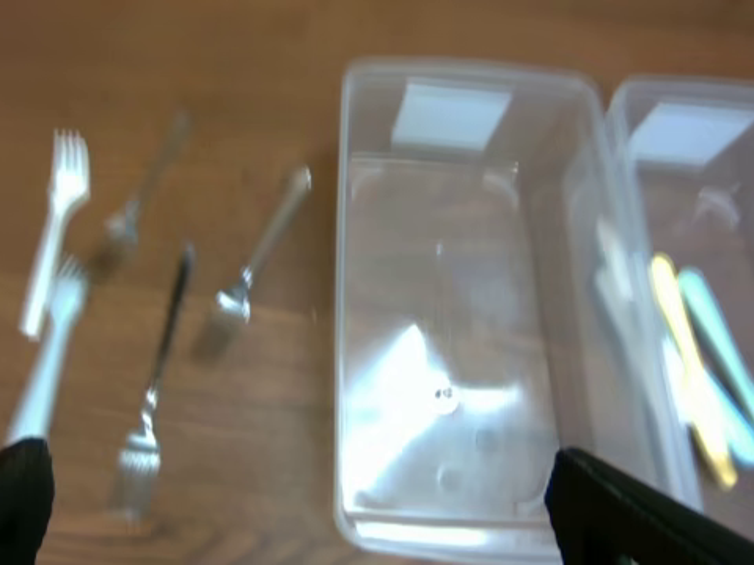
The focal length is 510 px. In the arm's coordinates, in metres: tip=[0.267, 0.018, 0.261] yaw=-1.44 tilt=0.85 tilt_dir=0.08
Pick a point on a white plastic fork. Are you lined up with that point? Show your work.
White plastic fork: at (69, 181)
Spot straight below the gripper: (279, 485)
Offset right in the image ≈ -0.184 m
Offset up in the image ≈ 0.238 m
Image right, in the arm's axes = (cos(yaw), sin(yaw)) = (cos(-1.44), sin(-1.44)) = (0.130, -0.991)
Image up, in the arm's axes = (-sin(yaw), cos(yaw)) = (0.991, 0.130)
Move = offset right * image right + offset up * image up = -0.184 * (0.130, -0.991) + 0.238 * (0.991, 0.130) = (0.212, 0.213) m
Target = tip + move = (0.267, 0.018) + (0.212, 0.213) = (0.479, 0.231) m
Distance to move = sqrt(0.212^2 + 0.213^2) = 0.301 m
Lined up (within 0.02 m)? 0.301 >= 0.02, so no
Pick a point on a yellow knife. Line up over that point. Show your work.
Yellow knife: at (704, 407)
Spot straight below the gripper: (279, 485)
Offset right in the image ≈ 0.306 m
Offset up in the image ≈ 0.052 m
Image right, in the arm's axes = (cos(yaw), sin(yaw)) = (cos(-1.44), sin(-1.44)) = (0.130, -0.991)
Image up, in the arm's axes = (-sin(yaw), cos(yaw)) = (0.991, 0.130)
Move = offset right * image right + offset up * image up = 0.306 * (0.130, -0.991) + 0.052 * (0.991, 0.130) = (0.091, -0.296) m
Target = tip + move = (0.267, 0.018) + (0.091, -0.296) = (0.358, -0.278) m
Distance to move = sqrt(0.091^2 + (-0.296)^2) = 0.310 m
Lined up before the move (within 0.02 m)? 0.310 >= 0.02, so no
